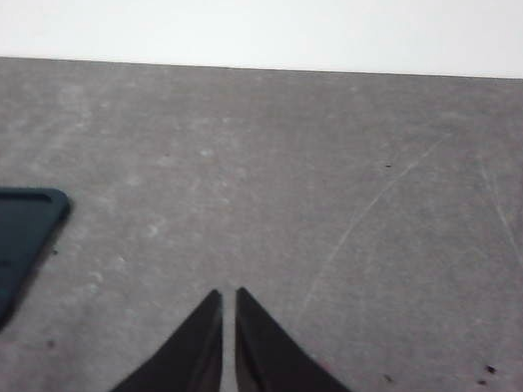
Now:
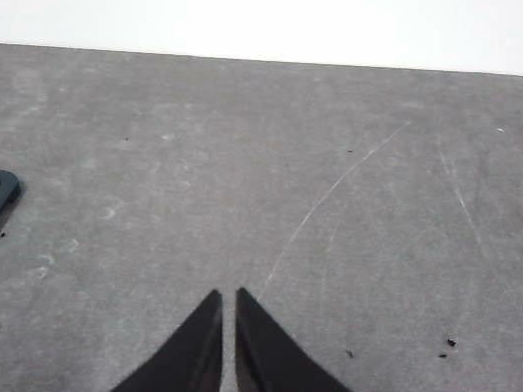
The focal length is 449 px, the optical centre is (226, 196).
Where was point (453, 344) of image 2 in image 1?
[493, 371]
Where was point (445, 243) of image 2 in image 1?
[486, 265]
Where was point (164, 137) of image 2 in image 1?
[203, 152]
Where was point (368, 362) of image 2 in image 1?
[407, 388]
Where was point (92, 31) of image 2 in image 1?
[132, 45]
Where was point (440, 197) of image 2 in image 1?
[482, 216]
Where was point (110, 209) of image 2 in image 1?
[153, 227]
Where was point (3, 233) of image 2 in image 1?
[55, 251]
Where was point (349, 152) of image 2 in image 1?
[387, 167]
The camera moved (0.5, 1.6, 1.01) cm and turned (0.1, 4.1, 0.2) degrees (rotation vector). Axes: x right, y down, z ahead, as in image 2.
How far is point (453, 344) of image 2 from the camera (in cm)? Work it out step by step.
In image 1: (493, 371)
Lens distortion: small
Corrected for the turn = (493, 371) rotated by (-0.1, -4.1, -0.2) degrees = (452, 364)
Disparity in y = 364 - 344 = 20 px
Pixels from centre = 364 - 196 = 168 px
Depth = (focal length · move down - pixels from centre · move ahead) / disparity = (449 · 1.6 - 168 · 1.01) / 20 = (718.4 - 169.68) / 20 = 548.72 / 20 = 27.4 cm
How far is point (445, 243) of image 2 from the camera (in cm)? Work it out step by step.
In image 1: (486, 265)
Lens distortion: small
Corrected for the turn = (486, 265) rotated by (-0.1, -4.1, -0.2) degrees = (445, 262)
Disparity in y = 262 - 243 = 19 px
Pixels from centre = 262 - 196 = 66 px
Depth = (focal length · move down - pixels from centre · move ahead) / disparity = (449 · 1.6 - 66 · 1.01) / 19 = (718.4 - 66.66) / 19 = 651.74 / 19 = 34.3 cm
